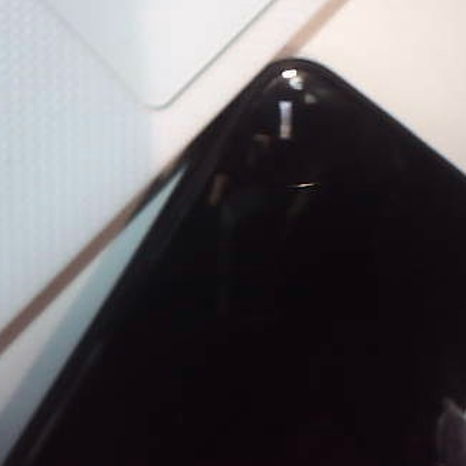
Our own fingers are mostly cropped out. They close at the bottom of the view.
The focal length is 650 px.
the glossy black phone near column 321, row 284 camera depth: 134 millimeters
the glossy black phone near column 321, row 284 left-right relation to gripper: right
